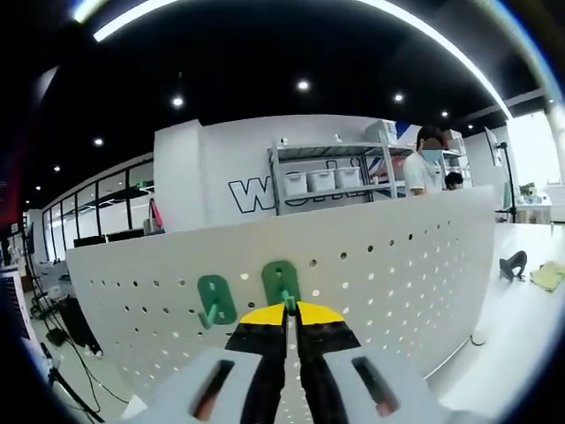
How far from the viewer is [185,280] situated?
0.123 m

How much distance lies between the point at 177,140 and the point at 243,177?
43.43 inches

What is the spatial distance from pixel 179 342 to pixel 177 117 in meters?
3.174

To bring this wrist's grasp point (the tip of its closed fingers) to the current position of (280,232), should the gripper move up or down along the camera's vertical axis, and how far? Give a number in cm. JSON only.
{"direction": "up", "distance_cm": 3.9}

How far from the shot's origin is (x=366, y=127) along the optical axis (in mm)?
2579

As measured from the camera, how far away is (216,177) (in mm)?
2435

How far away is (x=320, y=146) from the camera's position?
204.9cm

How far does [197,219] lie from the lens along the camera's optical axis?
2155mm

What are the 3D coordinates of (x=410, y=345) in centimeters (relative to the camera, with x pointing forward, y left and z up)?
(16.3, -16.4, -17.3)

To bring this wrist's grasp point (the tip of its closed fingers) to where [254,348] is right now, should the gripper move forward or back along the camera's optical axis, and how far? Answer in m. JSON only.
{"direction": "back", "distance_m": 0.063}

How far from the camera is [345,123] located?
2729mm

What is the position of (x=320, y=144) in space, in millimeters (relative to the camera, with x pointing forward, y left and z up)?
(2043, -395, 840)

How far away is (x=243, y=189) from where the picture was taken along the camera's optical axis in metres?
2.493

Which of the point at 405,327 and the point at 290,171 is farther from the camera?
the point at 290,171

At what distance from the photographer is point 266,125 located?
2540 mm

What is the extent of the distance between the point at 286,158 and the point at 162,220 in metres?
1.832

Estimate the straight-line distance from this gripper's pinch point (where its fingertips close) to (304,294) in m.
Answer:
0.023

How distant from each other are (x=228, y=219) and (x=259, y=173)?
0.761m

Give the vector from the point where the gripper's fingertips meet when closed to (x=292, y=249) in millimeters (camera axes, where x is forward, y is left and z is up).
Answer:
(11, -7, 26)

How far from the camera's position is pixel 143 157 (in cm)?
261.3

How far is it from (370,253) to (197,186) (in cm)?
237.8

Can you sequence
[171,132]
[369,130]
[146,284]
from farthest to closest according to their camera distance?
[369,130]
[171,132]
[146,284]

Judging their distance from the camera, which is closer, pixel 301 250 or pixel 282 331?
pixel 282 331

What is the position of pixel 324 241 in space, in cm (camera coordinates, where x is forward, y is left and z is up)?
(13.8, -2.8, -1.9)

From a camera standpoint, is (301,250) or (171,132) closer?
(301,250)

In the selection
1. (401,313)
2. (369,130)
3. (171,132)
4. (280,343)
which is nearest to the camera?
(280,343)

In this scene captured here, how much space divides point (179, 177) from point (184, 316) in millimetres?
2451
